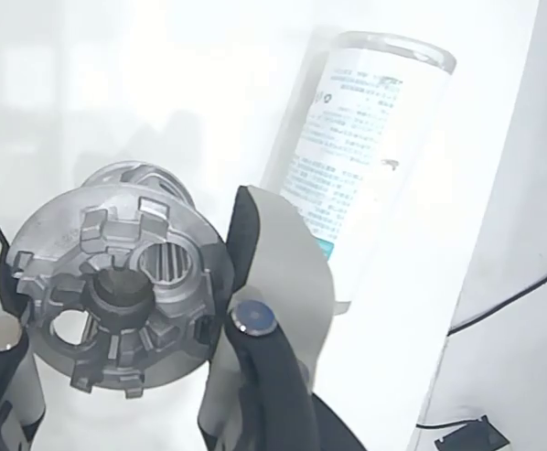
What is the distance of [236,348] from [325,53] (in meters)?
0.13

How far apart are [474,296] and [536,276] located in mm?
136

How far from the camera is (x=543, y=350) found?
1.12 m

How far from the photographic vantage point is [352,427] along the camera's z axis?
0.25 meters

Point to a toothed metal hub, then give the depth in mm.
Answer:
(113,306), 102 mm

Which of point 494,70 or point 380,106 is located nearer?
point 380,106

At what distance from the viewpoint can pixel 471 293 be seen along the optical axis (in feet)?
3.33

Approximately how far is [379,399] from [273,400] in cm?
18.9

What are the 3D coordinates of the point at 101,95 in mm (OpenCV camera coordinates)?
(-63, -47, 157)

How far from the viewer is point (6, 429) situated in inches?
2.70

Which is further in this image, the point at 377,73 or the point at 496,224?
the point at 496,224

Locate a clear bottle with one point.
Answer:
(359, 123)

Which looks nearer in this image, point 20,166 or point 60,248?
point 60,248

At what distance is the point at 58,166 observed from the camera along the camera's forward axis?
0.527 feet

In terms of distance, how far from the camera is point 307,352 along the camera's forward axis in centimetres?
9.7

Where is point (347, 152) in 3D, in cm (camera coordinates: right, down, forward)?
(2.4, -2.2, 15.6)

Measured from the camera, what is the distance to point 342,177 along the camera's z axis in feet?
0.52

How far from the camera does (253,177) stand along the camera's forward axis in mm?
187

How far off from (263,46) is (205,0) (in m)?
0.03
